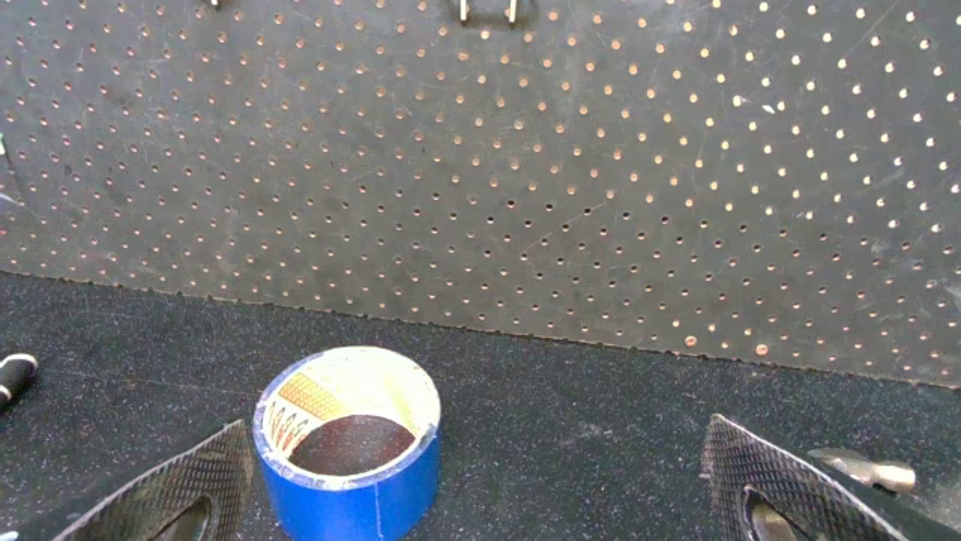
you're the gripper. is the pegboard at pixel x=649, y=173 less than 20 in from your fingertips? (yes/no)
yes

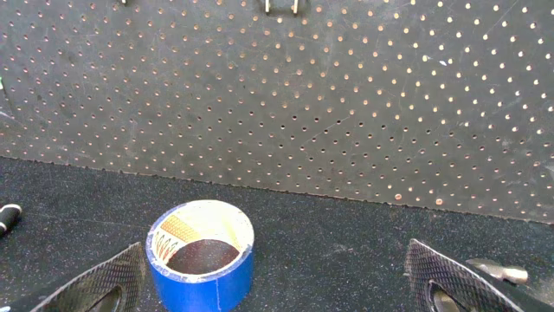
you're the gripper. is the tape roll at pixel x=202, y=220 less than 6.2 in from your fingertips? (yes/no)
no

